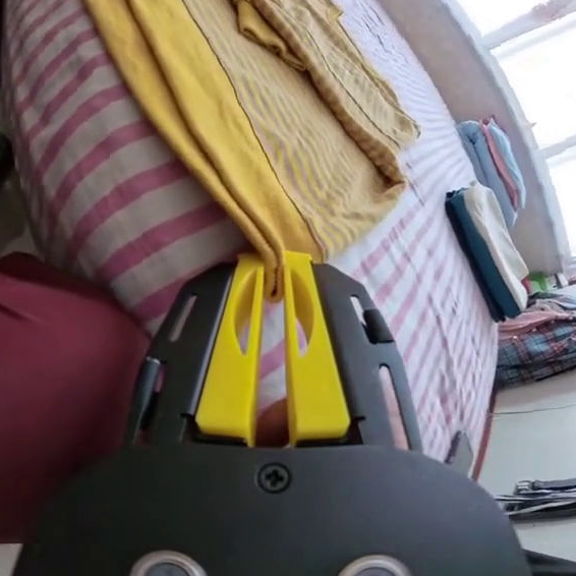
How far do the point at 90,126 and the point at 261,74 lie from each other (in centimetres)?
26.0

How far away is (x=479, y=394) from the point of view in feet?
2.21

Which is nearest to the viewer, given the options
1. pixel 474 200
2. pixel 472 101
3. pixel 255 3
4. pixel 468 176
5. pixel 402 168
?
pixel 255 3

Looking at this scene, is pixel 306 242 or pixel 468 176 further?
pixel 468 176

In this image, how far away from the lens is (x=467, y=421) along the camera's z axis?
1.957ft

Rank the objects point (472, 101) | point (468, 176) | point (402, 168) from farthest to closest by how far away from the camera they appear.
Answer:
point (472, 101), point (468, 176), point (402, 168)

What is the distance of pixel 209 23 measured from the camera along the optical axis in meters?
0.28

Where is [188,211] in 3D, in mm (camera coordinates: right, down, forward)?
(-88, -67, 237)

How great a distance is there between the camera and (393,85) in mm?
889

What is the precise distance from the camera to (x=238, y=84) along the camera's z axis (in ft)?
0.96

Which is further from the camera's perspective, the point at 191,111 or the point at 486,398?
the point at 486,398

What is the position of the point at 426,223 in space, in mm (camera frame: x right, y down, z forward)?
(356, -157, 665)

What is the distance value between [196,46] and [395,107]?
0.68m

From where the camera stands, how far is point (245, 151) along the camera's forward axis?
0.877ft

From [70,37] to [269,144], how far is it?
0.28m

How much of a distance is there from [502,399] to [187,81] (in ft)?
7.39

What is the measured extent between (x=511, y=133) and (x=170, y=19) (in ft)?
9.56

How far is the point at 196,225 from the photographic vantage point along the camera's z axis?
0.790ft

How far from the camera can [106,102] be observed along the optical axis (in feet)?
0.65

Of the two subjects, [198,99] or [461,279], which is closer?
[198,99]

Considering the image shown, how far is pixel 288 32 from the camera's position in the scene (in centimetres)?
37.4

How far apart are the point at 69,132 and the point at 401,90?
1.23 metres

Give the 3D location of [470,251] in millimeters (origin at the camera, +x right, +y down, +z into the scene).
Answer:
(636, -111, 871)
